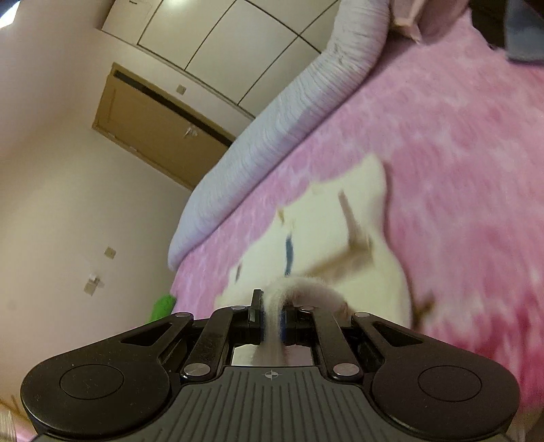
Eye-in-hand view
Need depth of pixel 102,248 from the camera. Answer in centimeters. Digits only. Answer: 178.1
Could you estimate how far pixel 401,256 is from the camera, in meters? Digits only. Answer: 0.285
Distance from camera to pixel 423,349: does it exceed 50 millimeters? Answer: yes
